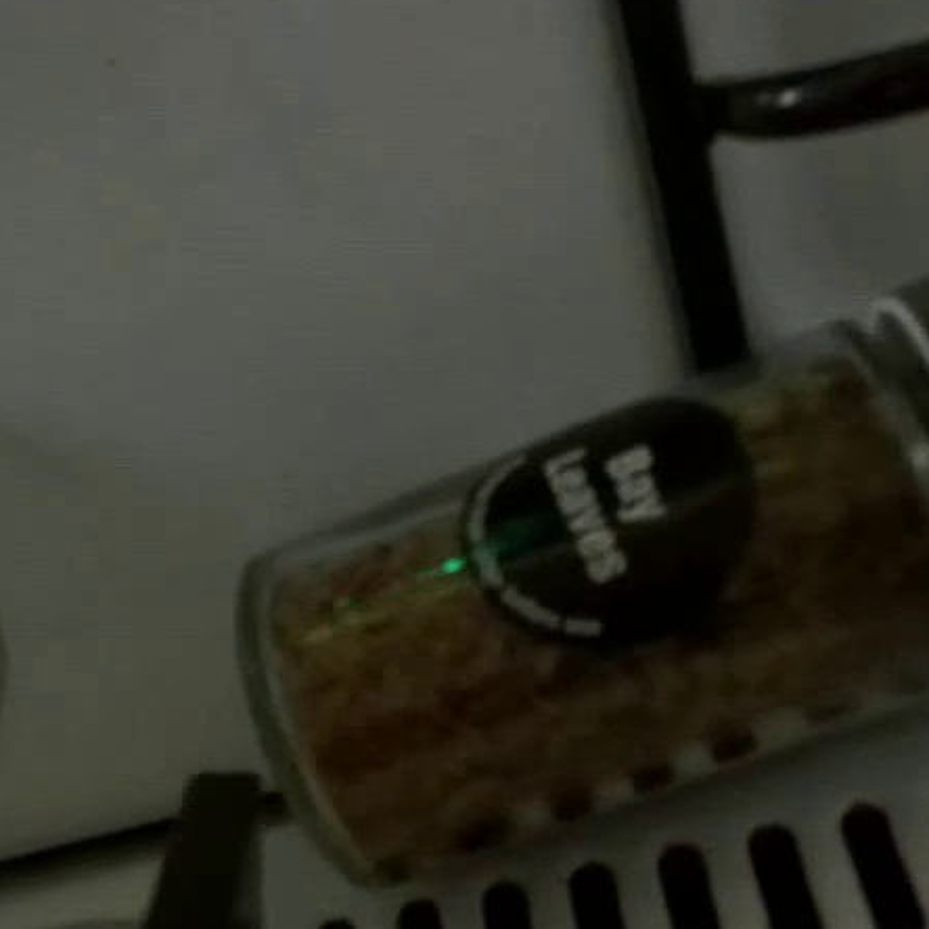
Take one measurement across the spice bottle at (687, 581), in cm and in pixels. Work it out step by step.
Actual size ≈ 4.1 cm
Edges: (617, 411), (759, 754)
Size in pixels = √((759 - 617)² + (754 - 411)²) = 371 px
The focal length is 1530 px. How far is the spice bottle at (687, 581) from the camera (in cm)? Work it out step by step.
Depth = focal length × actual size / size in pixels = 1530 × 4.1 / 371 = 16.9 cm
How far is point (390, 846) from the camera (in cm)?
17.4
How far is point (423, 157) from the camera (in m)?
0.182
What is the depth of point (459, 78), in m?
0.179
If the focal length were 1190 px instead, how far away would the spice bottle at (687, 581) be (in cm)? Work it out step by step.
Depth = focal length × actual size / size in pixels = 1190 × 4.1 / 371 = 13.2 cm
